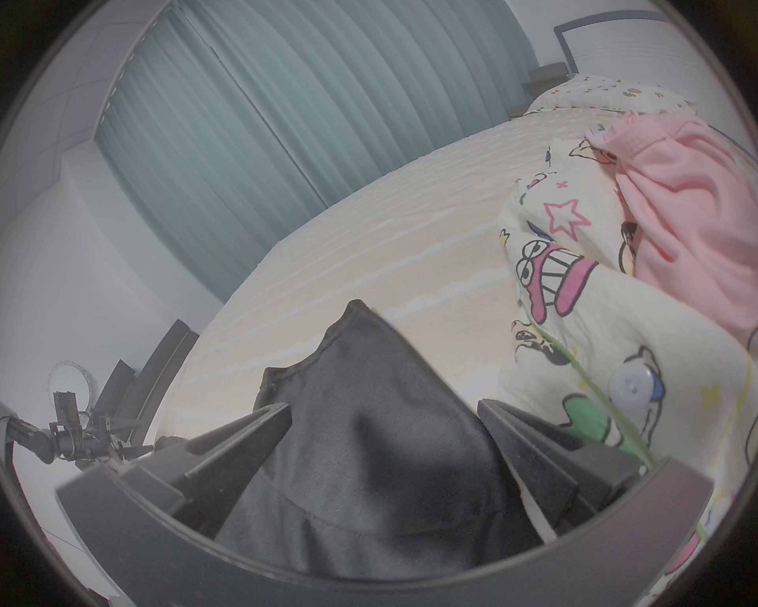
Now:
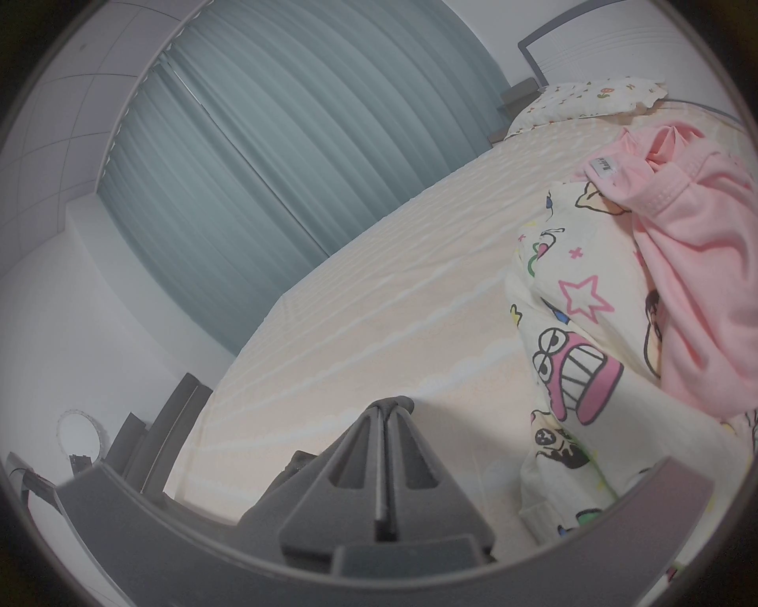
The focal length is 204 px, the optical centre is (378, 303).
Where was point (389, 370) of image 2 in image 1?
[379, 294]
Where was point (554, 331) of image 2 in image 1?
[537, 242]
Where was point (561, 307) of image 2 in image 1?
[545, 227]
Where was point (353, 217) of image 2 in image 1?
[359, 172]
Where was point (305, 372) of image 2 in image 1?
[297, 302]
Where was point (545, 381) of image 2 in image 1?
[526, 285]
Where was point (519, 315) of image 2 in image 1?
[507, 236]
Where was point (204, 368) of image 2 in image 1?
[194, 314]
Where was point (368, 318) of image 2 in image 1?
[364, 254]
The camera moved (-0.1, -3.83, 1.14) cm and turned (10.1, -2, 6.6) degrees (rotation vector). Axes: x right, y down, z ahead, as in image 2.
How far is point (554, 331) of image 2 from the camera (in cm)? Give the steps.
Same point in image 1: (537, 242)
Lens distortion: too large to triangulate
Depth ≈ 7.7 cm
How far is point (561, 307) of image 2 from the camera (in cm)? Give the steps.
Same point in image 1: (545, 227)
Lens distortion: too large to triangulate
Depth ≈ 7.8 cm
